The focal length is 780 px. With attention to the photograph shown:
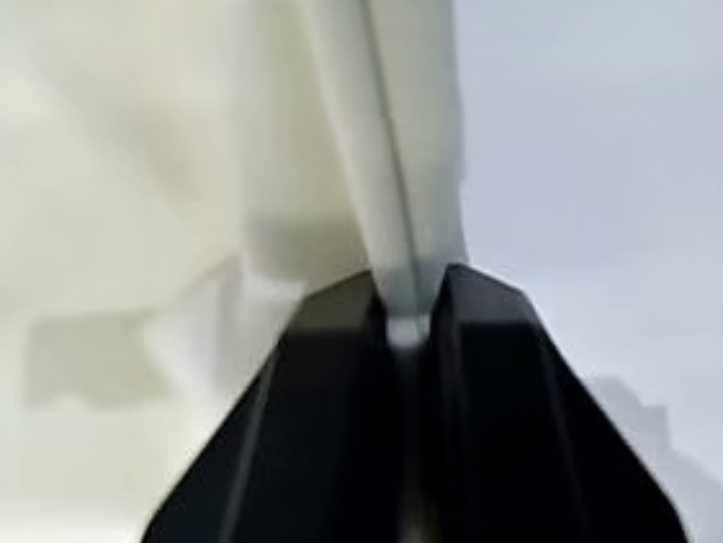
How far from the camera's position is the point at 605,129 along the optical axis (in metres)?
0.188

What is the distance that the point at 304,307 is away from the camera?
79mm

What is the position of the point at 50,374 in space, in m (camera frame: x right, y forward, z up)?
(-0.057, 0.154, -0.019)

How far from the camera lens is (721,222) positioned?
0.182 m

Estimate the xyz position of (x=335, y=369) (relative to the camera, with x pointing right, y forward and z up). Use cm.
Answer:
(-0.2, 7.1, -0.9)

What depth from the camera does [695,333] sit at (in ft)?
0.570

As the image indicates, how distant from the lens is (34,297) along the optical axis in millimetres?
159

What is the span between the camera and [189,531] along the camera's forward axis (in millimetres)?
65

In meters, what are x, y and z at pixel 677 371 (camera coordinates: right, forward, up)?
(0.073, 0.171, -0.023)

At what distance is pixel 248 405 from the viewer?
70 mm

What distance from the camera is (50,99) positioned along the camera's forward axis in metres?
0.172

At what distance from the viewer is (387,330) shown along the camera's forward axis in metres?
0.079
